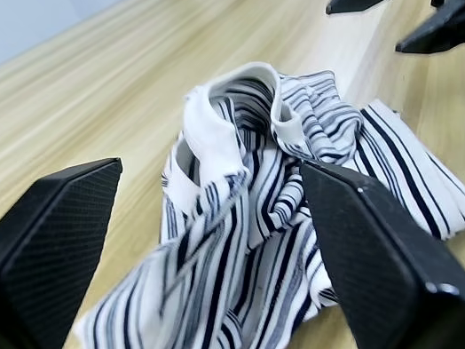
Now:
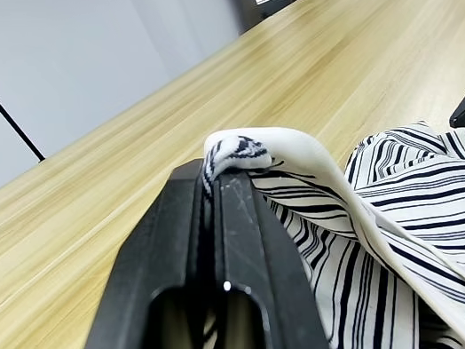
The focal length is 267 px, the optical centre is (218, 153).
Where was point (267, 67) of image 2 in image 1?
[175, 11]
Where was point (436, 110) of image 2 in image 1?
[309, 55]
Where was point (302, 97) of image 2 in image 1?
[201, 42]
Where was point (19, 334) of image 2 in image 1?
out of view
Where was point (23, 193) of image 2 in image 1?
out of view
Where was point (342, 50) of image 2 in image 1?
out of view
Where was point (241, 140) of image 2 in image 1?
moved
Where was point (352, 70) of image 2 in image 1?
[251, 17]
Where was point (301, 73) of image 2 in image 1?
[206, 18]
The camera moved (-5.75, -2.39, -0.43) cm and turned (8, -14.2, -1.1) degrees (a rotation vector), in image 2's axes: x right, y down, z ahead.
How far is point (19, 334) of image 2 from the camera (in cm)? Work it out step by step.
In image 1: out of view, so can't triangulate
Depth ≈ 27.4 cm
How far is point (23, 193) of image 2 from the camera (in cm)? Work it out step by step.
In image 1: out of view, so can't triangulate
Depth ≈ 64.4 cm
